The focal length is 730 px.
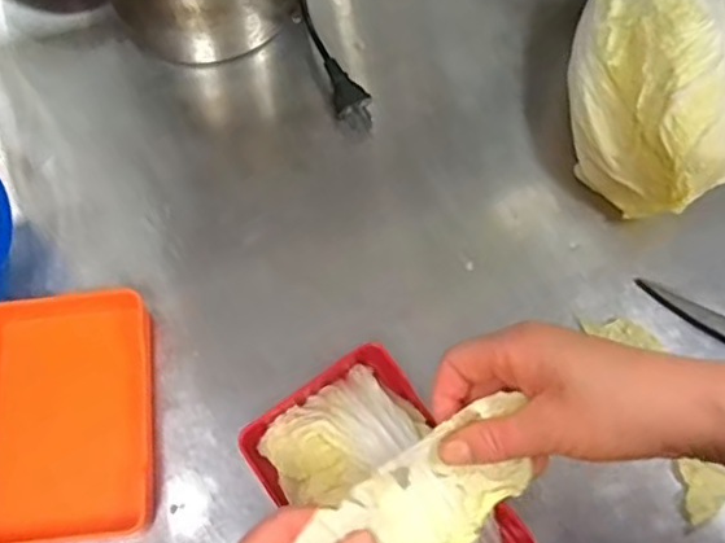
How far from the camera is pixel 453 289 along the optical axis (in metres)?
0.557

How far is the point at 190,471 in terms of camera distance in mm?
493

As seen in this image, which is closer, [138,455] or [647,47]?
[138,455]

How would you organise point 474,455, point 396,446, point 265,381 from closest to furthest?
1. point 474,455
2. point 396,446
3. point 265,381

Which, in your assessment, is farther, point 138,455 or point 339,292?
point 339,292

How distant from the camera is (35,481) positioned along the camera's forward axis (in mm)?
469

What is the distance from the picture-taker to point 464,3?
0.662 m

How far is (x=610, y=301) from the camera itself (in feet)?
1.844

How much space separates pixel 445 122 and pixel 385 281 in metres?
0.148

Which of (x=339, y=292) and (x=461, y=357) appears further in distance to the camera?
(x=339, y=292)

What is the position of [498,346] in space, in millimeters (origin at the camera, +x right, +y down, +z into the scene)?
(67, 37, 372)

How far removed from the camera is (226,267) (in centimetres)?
56.1

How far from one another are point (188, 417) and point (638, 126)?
1.265 ft

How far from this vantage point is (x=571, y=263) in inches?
22.36

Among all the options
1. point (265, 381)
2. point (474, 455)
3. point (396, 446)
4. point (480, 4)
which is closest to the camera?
point (474, 455)

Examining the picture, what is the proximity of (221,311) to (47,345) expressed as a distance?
12.7 cm

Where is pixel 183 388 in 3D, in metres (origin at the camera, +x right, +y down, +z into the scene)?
(-0.130, 0.084, 0.518)

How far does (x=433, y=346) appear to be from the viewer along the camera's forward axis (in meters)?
0.533

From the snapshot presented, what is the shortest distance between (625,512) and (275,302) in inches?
10.94

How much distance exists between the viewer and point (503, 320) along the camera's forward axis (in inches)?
21.59

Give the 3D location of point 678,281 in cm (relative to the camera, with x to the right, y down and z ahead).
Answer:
(23.3, 0.7, 56.7)

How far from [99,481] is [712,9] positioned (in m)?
0.548

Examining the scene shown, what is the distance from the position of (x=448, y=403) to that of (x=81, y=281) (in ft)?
1.017
